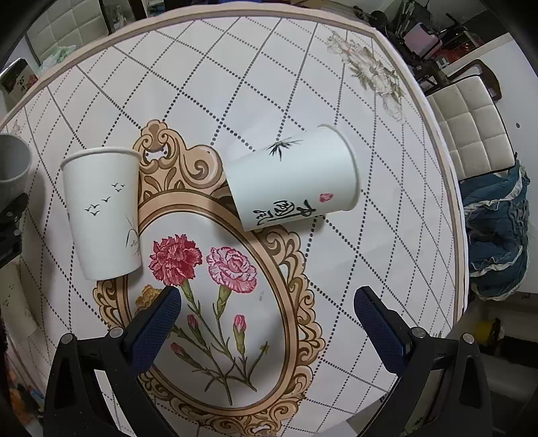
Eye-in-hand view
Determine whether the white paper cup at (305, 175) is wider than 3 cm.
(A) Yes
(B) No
(A) Yes
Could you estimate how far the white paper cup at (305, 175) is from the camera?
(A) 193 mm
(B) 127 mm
(B) 127 mm
